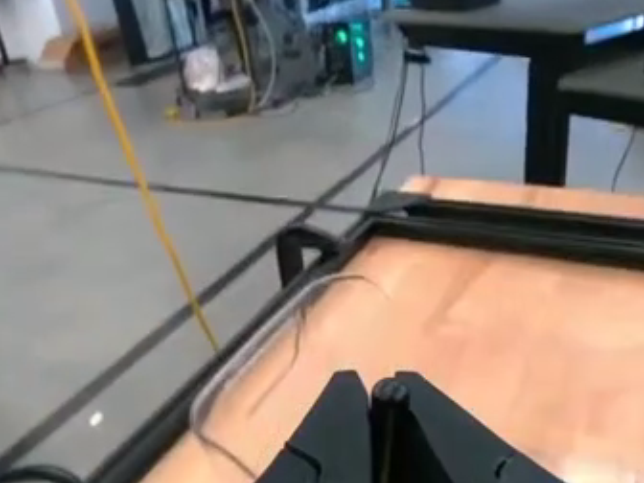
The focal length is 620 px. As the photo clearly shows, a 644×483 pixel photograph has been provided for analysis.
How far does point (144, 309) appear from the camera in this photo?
7.402 ft

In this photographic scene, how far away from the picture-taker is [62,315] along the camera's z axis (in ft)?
7.460

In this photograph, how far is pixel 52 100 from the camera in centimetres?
543.5

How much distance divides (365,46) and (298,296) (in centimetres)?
465.5

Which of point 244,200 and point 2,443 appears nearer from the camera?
point 2,443

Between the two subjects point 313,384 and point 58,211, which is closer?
point 313,384

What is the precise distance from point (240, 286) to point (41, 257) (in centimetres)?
101.5

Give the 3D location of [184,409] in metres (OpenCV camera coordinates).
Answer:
(-0.101, 0.124, 0.449)

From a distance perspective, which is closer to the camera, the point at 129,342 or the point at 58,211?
the point at 129,342

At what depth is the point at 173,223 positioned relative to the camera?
9.663 feet

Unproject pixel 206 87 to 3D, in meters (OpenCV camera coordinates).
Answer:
(-0.872, -1.150, 4.754)

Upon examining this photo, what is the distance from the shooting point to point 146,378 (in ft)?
6.186

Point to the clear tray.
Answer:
[278, 349]

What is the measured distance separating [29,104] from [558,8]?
529.3 centimetres

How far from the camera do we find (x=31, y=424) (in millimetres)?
1744

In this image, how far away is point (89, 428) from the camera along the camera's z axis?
1710 mm

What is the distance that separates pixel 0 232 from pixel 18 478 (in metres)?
2.000

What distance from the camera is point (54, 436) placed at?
1693 mm
